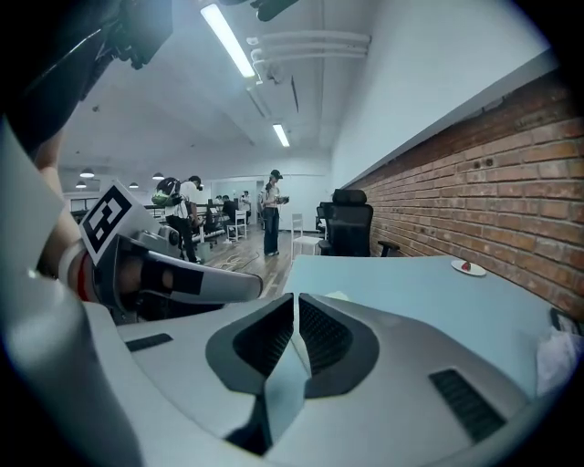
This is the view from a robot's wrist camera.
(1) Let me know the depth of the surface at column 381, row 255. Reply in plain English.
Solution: That's 3.7 feet.
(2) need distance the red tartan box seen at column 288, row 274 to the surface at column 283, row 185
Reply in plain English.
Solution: I'd need a view that shows the red tartan box, and this one doesn't.
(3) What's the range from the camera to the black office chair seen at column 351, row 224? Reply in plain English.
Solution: It's roughly 4.3 feet from the lens.
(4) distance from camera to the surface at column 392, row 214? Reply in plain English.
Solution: Roughly 3.7 feet from the viewpoint.
